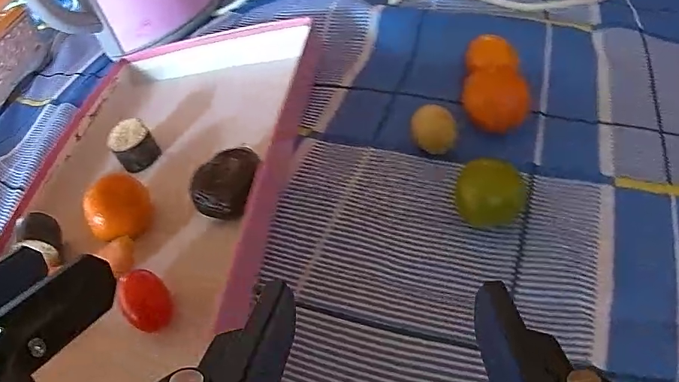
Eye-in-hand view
How wide do my fingers need to spread to hold the green tomato at (491,190)? Report lengths in centimetres. No need to be exact.
Answer: Roughly 3 centimetres.
Depth of the red tomato at (145,299) from the viewer? Report lengths in centimetres. No need to be exact.
Answer: Maybe 19 centimetres.
Find the distance between the dark round fruit at (220,187) and the camera. Report lengths in centimetres. No need to be exact.
Answer: Approximately 23 centimetres.
Say how far the dark round fruit at (220,187) is from the green tomato at (491,190). Report lengths in centimetres. No need to be exact.
Answer: About 13 centimetres, straight-line.
